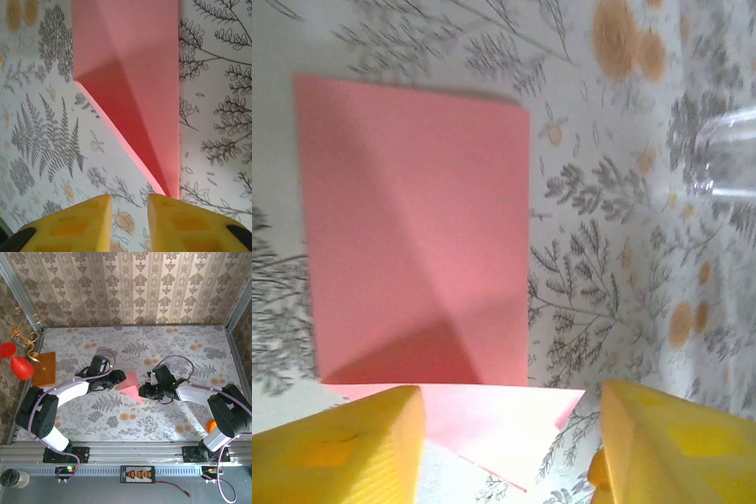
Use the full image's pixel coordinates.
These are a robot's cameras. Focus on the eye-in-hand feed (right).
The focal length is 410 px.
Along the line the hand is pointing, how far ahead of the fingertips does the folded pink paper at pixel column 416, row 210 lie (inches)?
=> Roughly 3.2 inches.
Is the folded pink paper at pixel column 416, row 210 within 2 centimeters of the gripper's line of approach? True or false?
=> false
